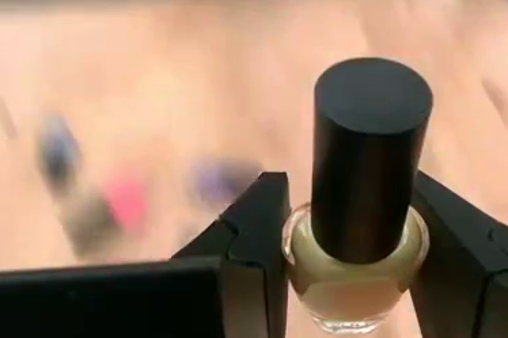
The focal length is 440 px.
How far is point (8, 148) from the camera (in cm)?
35.3
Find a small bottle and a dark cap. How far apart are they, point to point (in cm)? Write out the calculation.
Small bottle: at (353, 234), depth ≈ 7.1 cm
Dark cap: at (372, 94), depth ≈ 6.4 cm
Difference across the image ≈ 2.2 cm
Depth difference = 7.1 − 6.4 = 0.7 cm
Distance = √(difference across the image² + depth difference²) = √(2.2² + 0.7²) = 2.3 cm
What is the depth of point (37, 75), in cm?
42.3
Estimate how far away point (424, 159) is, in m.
0.34
